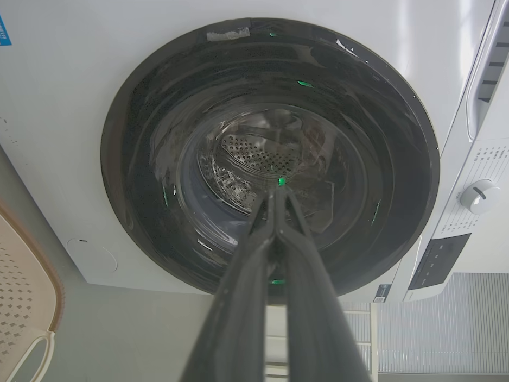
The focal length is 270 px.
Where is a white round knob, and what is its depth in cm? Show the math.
Location: (479, 196)
Edges: (469, 210), (492, 182)
Size in the image = √((492 − 469)² + (210 − 182)²) = 36 px
True size ≈ 5.8 cm
Distance = focal length × true size ÷ size in the image = 270 × 5.8 ÷ 36 = 43.5 cm
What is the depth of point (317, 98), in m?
0.345
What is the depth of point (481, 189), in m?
0.439
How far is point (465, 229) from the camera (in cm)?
51.9
